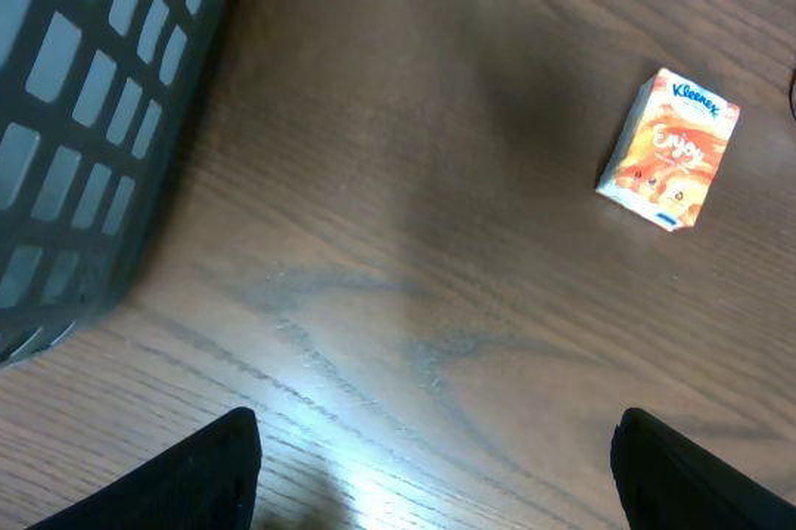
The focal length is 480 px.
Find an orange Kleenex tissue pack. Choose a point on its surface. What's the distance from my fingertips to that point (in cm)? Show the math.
Where the fingertips would meet: at (429, 435), depth ≈ 9.5 cm
Orange Kleenex tissue pack: at (661, 170), depth ≈ 24.9 cm
Ahead = object depth − fingertip depth = 24.9 − 9.5 = 15.4 cm
Right of the fingertips ≈ 12.0 cm
Down from the fingertips ≈ -8.4 cm
Straight-line distance = √(ahead² + right² + down²) = √(15.4² + 12.0² + (-8.4)²) = 21.3 cm
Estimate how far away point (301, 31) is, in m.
0.273
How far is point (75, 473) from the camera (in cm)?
24.7
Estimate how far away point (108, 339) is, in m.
0.253
